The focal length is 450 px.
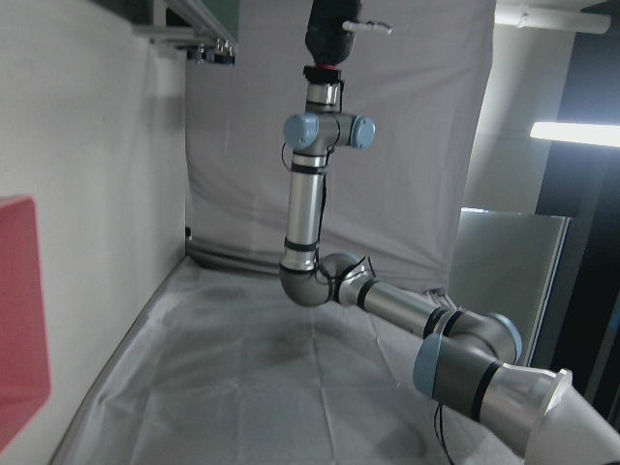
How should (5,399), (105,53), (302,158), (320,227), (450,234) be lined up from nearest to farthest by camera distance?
(5,399) < (105,53) < (302,158) < (320,227) < (450,234)

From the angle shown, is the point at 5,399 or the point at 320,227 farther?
the point at 320,227

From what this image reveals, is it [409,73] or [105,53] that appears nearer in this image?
[105,53]

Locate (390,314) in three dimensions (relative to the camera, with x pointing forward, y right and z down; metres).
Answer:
(1.053, 0.187, 0.193)

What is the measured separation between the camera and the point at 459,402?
676 millimetres

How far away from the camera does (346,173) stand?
1.479m

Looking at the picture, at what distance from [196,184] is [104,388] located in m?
0.776

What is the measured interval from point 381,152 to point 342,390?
784mm

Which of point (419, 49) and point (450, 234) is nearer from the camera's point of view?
point (419, 49)

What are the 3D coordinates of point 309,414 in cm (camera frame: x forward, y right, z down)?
(94.5, -0.4, 38.5)

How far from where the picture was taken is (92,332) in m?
0.859

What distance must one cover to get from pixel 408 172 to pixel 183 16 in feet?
3.052

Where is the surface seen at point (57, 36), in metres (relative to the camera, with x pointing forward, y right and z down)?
(0.662, -0.378, -0.292)

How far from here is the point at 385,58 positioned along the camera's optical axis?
1.413 m

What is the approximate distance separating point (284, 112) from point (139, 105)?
54.6 centimetres

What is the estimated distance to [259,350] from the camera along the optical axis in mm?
1148

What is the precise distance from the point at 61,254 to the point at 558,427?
2.496ft

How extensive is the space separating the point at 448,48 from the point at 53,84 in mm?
1156

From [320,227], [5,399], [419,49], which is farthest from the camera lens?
[419,49]

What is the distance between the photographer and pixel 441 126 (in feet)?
4.777

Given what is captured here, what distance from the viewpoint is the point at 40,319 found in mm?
483

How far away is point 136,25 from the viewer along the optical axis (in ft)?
3.134

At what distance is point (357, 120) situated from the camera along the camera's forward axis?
3.430 ft
